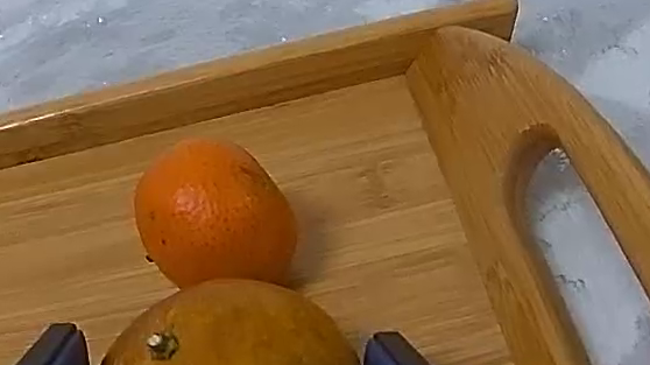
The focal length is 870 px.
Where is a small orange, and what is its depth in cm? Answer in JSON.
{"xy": [210, 209], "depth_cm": 19.5}
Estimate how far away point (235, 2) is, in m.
0.40
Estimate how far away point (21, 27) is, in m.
0.45
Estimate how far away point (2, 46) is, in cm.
43.5
